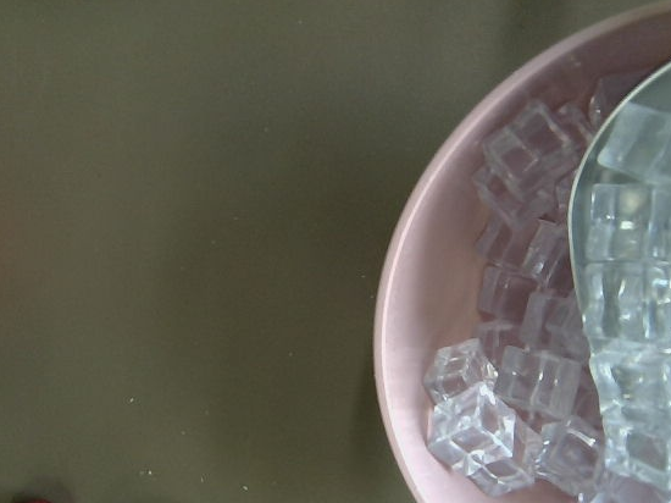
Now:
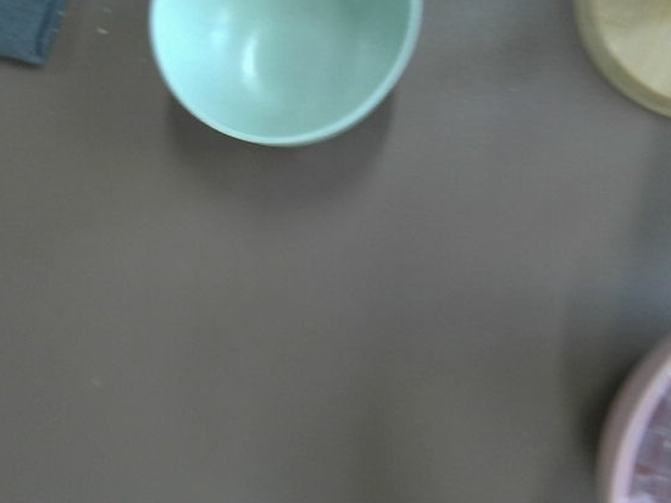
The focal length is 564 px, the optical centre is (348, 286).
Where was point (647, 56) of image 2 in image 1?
out of view
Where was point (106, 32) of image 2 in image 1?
out of view
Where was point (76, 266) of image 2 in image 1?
out of view
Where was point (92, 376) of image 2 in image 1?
out of view
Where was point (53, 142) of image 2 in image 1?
out of view
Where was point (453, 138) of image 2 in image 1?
out of view
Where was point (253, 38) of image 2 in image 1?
out of view
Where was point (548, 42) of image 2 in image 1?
out of view
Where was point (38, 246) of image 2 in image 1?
out of view
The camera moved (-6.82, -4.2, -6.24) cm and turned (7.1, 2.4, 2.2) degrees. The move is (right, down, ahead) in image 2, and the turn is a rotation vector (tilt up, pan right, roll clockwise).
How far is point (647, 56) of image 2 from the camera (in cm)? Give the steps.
Match in image 1: out of view, so can't triangulate
Depth by eye: about 31.9 cm
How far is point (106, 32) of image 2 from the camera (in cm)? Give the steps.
Match in image 1: out of view, so can't triangulate
Depth by eye: about 35.3 cm
